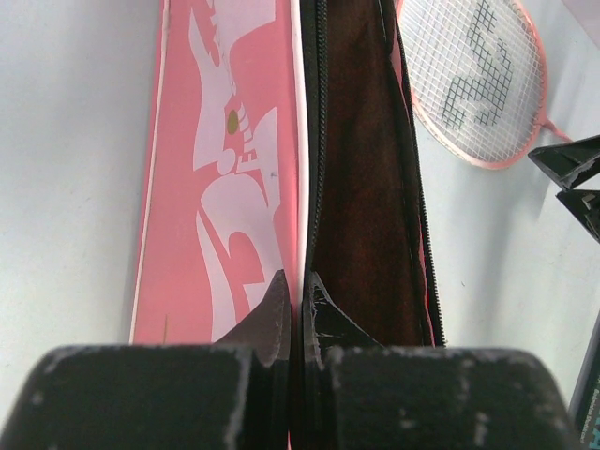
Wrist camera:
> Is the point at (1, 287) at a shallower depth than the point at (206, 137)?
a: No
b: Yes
a
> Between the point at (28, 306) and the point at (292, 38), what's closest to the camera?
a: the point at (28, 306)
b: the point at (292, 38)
b
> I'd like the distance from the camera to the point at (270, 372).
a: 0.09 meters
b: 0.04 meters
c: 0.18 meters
b
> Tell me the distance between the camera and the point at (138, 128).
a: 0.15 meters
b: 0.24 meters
b
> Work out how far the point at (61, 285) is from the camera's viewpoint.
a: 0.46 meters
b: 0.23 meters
b
